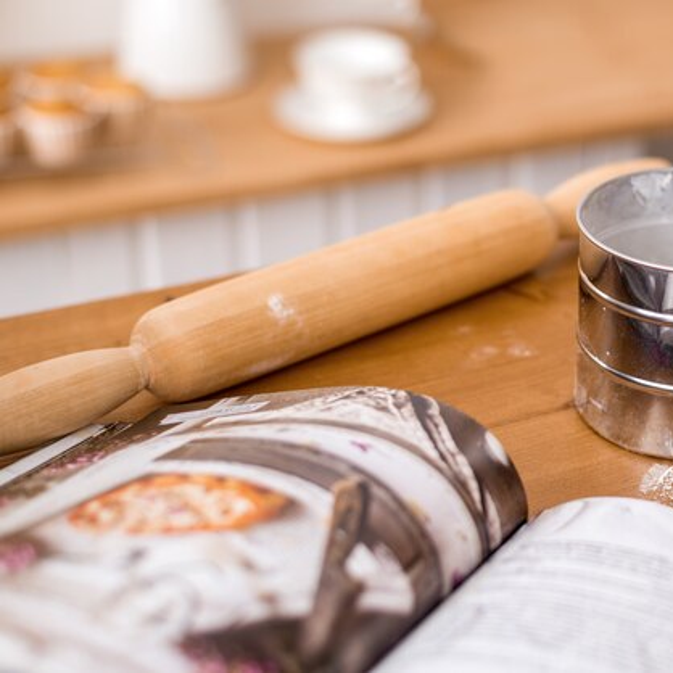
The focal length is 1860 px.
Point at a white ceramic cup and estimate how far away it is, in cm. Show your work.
Location: (356, 70)
Opposite edges: (293, 60), (419, 79)
Size in pixels = √((419 − 293)² + (79 − 60)²) = 127 px
Real size ≈ 10.3 cm
Distance = focal length × real size / size in pixels = 1860 × 10.3 / 127 = 150.9 cm
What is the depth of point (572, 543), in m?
0.773
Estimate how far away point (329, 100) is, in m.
1.501
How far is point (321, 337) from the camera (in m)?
0.927
